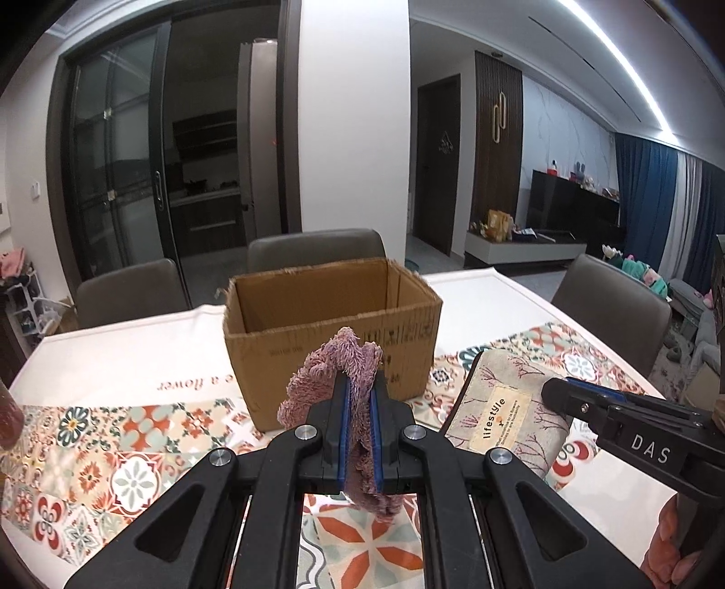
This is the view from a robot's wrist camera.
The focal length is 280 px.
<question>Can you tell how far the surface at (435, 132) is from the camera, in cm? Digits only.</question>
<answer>276.1</answer>
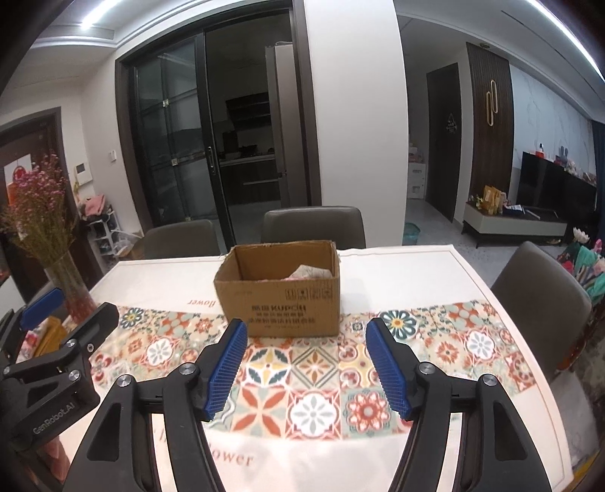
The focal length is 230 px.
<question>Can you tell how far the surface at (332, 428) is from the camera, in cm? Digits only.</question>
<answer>30.0</answer>
